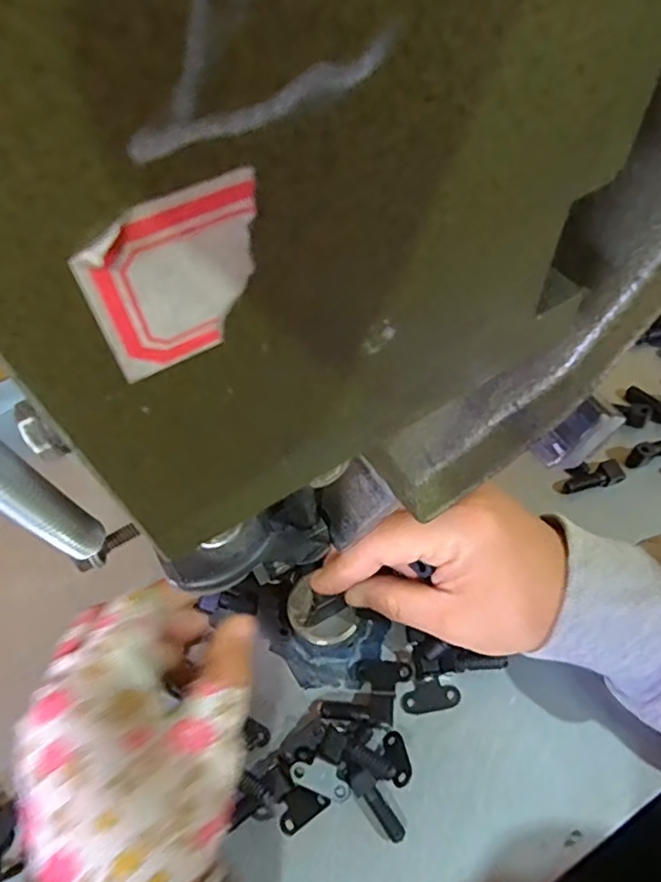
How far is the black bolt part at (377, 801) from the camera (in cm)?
27.5
